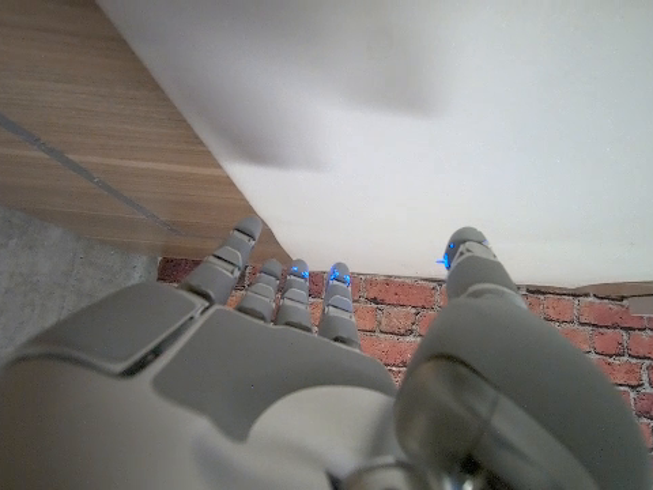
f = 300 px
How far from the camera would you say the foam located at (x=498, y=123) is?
0.18 m
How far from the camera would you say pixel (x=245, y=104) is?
0.17 m
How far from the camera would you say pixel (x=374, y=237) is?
0.41 m
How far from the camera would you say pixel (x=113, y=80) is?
0.18 m
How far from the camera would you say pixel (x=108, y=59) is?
0.16 m
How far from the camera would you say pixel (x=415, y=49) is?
0.13 m
